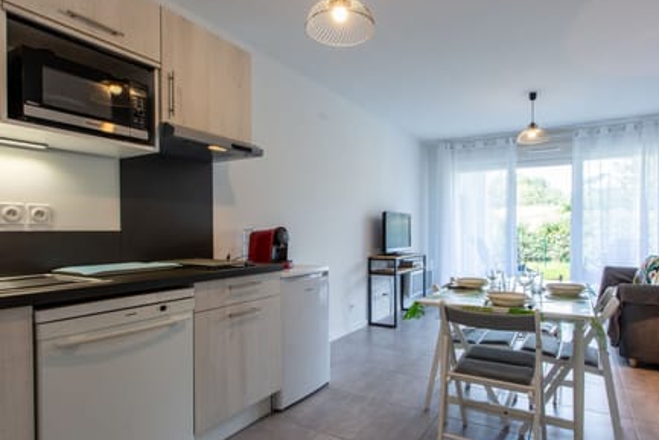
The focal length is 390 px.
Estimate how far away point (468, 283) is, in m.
2.473
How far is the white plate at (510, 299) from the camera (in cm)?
198.3
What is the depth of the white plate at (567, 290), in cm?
225.9
